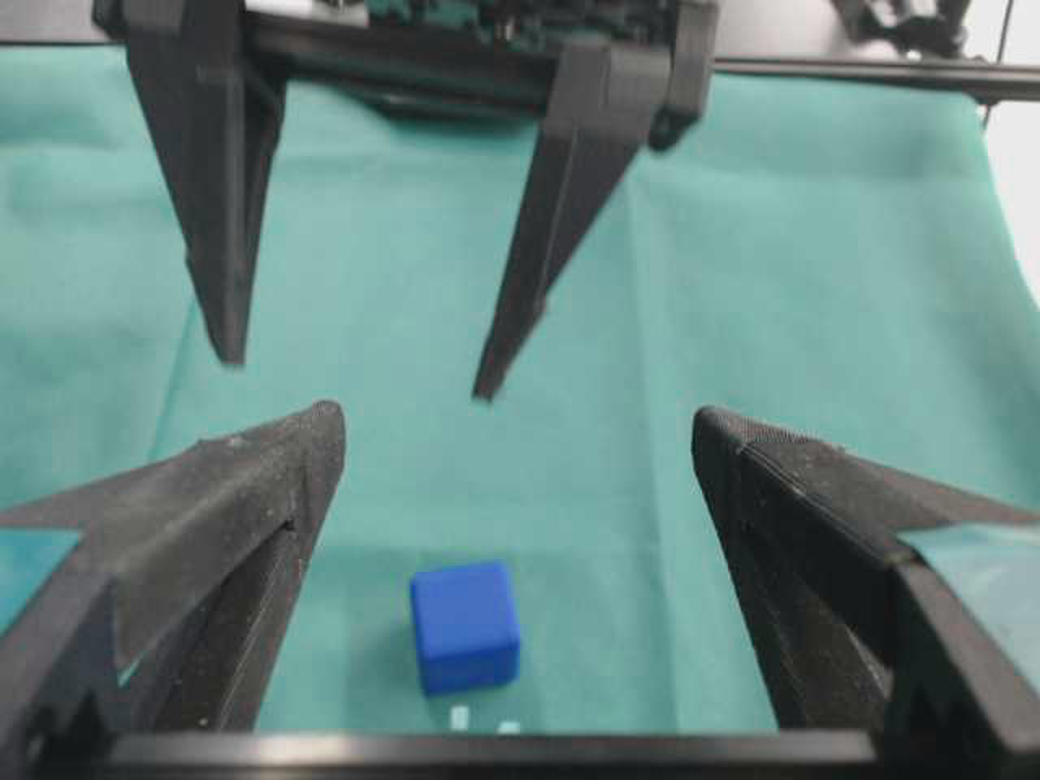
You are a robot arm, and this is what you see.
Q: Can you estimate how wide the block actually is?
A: About 3.9 centimetres
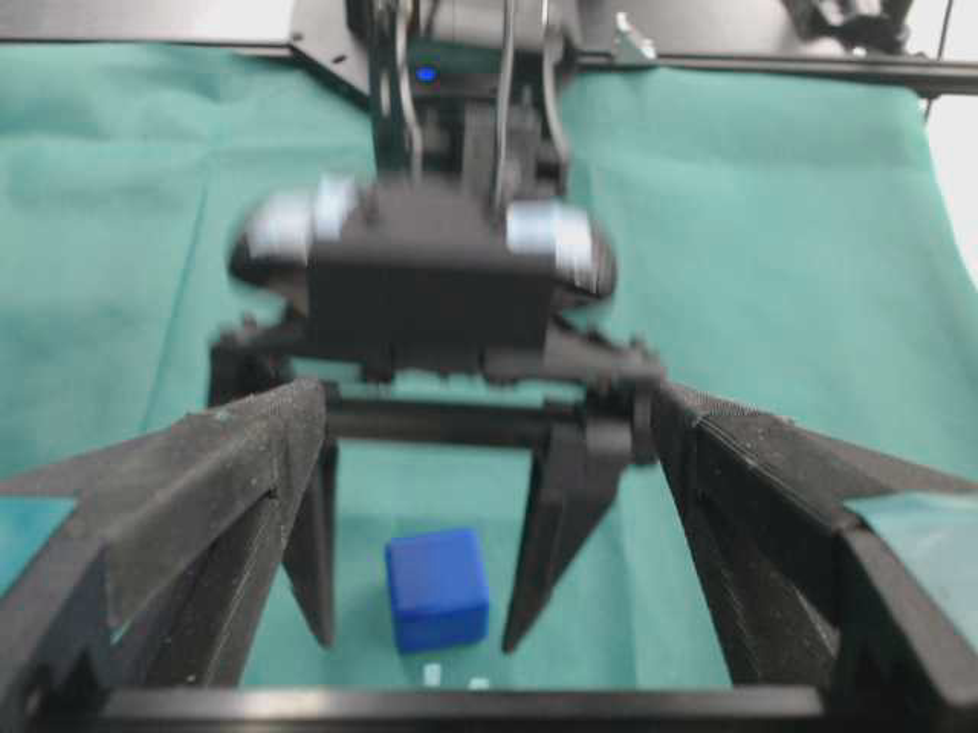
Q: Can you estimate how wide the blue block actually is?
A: About 3.8 centimetres
